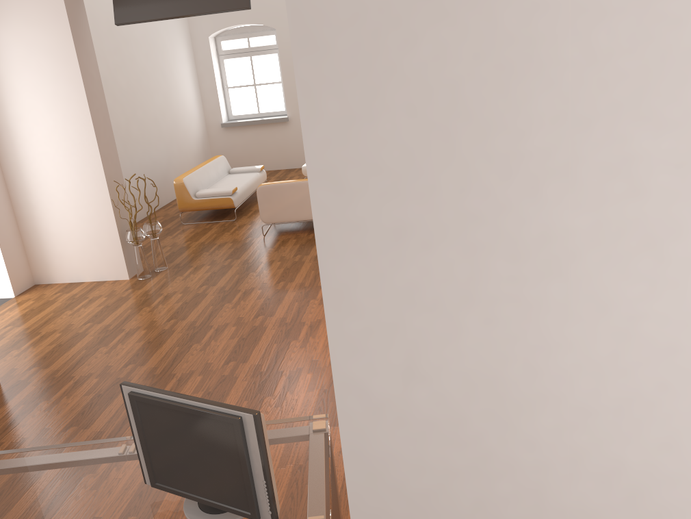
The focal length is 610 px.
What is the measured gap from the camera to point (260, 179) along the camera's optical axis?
9820mm

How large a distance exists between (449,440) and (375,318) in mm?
253

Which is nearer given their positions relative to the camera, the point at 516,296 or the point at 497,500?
the point at 516,296

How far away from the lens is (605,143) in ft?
2.74

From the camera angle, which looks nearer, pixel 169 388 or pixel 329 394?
pixel 329 394

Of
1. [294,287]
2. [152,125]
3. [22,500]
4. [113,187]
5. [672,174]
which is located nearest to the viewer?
[672,174]

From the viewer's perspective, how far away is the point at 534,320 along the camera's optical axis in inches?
36.8

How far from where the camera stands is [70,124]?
6026 mm

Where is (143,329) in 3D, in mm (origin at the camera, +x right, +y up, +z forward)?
(-1735, -602, 5205)

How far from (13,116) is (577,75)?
21.4 feet

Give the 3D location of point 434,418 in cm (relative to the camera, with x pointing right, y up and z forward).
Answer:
(15, -27, 102)

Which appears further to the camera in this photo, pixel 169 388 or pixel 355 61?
pixel 169 388

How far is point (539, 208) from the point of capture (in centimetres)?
88

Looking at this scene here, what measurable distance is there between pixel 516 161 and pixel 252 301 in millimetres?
4847

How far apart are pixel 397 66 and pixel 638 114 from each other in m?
0.33

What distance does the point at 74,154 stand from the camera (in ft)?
20.1

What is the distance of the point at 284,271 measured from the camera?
6.24 meters

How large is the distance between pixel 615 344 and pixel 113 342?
4734 mm

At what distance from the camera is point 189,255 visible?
282 inches

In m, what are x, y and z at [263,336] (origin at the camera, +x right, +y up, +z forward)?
(-0.65, -0.61, 4.82)

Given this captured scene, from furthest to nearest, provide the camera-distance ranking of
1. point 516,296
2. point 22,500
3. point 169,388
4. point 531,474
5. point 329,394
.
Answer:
point 169,388 → point 329,394 → point 22,500 → point 531,474 → point 516,296

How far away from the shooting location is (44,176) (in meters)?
6.25

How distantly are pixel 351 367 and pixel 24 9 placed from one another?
20.1 ft
